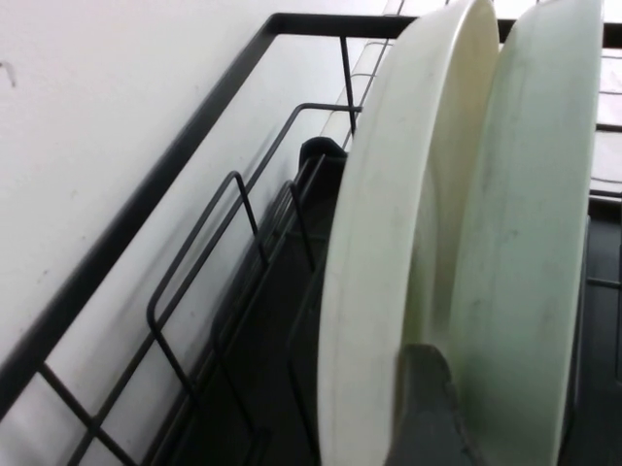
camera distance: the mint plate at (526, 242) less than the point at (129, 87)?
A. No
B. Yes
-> B
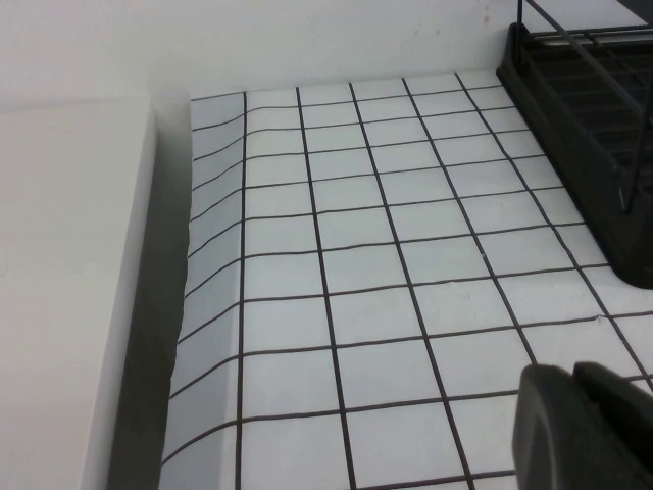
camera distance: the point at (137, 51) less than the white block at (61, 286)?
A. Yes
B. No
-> B
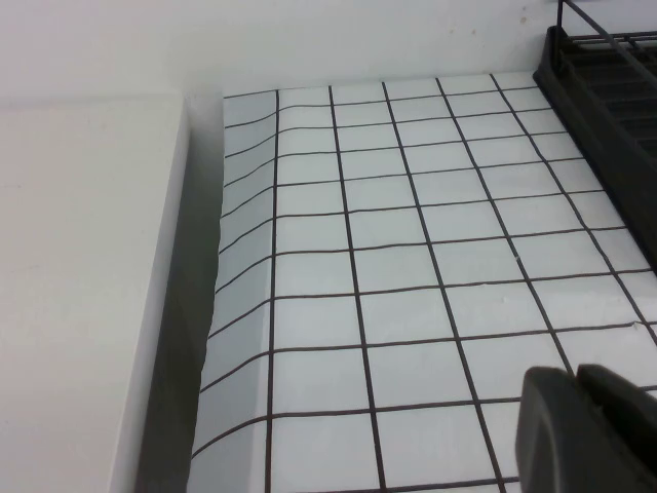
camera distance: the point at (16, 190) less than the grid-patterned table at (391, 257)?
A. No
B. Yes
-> A
